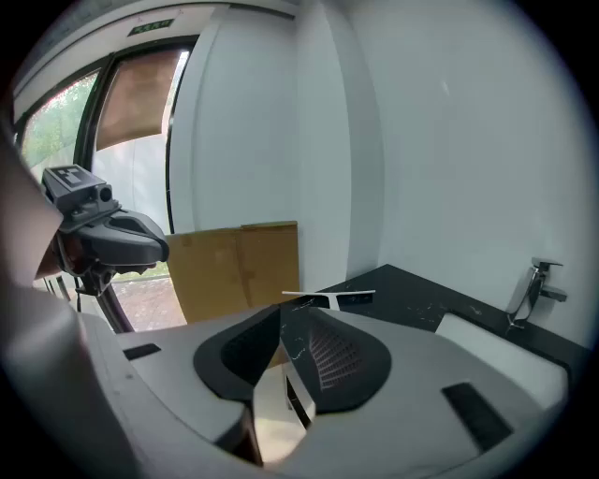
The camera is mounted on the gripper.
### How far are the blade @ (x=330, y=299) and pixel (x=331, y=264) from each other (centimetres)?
Around 25.8 cm.

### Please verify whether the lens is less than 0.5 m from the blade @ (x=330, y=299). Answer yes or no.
Yes.

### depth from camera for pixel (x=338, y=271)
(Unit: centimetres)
Its depth is about 52.1 cm.

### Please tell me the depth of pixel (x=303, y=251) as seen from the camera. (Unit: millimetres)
Approximately 759 mm.

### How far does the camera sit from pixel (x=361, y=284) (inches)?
It's about 15.6 in away.

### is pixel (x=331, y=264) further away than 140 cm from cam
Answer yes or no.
No.

